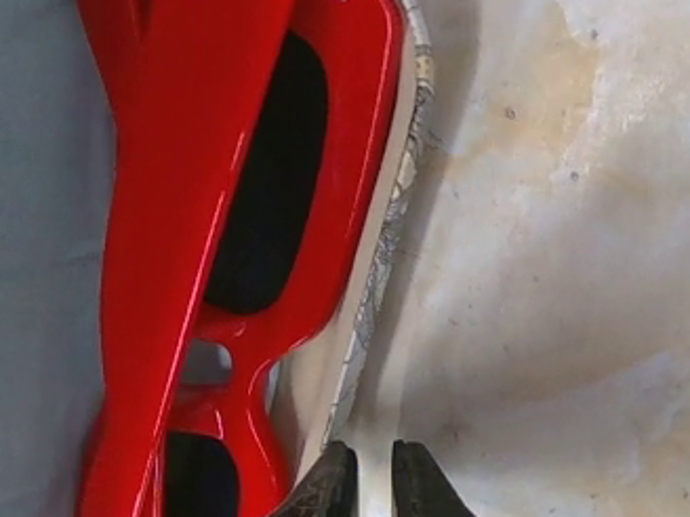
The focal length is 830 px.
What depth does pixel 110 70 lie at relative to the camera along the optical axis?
0.13m

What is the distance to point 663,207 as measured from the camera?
0.390 ft

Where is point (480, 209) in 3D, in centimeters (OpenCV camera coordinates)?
(2.2, -0.8, 13.3)

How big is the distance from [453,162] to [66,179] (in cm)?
5.9

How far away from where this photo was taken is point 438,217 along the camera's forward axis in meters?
0.14

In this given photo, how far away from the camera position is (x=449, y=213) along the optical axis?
13.5 centimetres

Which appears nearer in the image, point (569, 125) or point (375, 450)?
point (569, 125)

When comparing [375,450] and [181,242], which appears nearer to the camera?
[181,242]

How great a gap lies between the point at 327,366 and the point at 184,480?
0.114ft

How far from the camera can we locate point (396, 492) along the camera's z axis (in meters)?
0.13

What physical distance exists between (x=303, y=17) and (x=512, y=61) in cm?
3.1

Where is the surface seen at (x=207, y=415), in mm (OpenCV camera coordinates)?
(-24, 28, 146)

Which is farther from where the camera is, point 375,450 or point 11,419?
point 375,450

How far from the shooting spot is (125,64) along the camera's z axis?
0.13 metres

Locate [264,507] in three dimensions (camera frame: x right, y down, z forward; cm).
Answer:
(-1.5, 4.6, 15.0)

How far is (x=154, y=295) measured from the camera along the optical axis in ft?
0.43

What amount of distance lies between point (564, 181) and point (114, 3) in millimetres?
71

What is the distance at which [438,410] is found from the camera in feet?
0.47

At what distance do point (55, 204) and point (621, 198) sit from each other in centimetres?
8.3

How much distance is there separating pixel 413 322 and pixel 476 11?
0.168 ft

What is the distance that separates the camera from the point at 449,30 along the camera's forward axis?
12.9 centimetres
